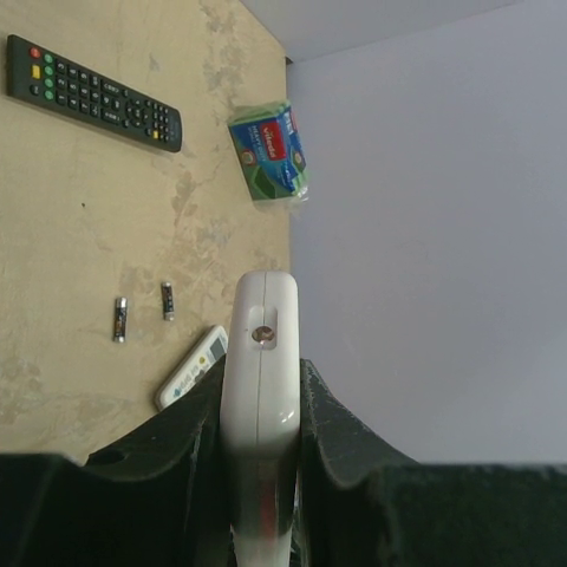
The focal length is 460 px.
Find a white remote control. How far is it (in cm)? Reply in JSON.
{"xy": [210, 349], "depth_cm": 54.6}
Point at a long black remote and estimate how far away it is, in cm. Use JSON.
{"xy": [45, 79], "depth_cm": 36.3}
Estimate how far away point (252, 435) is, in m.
0.089
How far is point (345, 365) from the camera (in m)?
0.803
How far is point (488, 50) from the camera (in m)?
0.720
